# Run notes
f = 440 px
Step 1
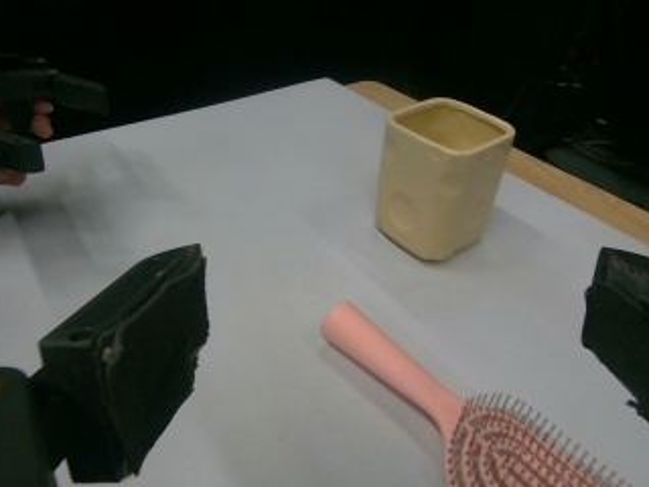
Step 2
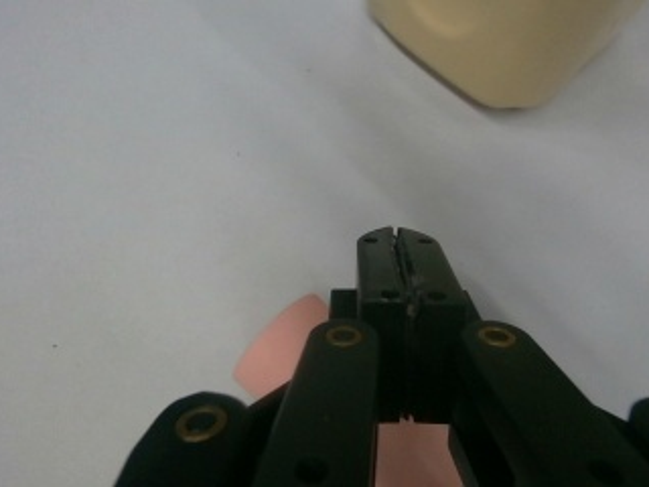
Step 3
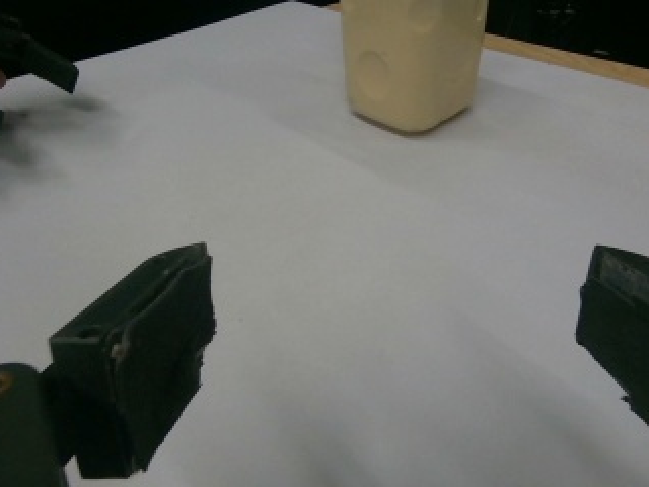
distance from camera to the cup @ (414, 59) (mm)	279
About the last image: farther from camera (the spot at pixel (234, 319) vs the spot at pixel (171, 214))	spot at pixel (171, 214)
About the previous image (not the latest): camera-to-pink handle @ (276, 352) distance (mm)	97
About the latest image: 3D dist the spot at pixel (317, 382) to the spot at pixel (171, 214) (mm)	152
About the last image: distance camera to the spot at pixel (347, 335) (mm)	197
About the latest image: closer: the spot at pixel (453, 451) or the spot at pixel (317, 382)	spot at pixel (453, 451)
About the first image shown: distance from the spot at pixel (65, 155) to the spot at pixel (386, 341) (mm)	418
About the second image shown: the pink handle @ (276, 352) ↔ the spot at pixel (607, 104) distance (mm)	149
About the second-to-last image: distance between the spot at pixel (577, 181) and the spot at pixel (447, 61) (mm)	60
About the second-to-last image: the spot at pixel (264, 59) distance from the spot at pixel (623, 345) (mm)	156
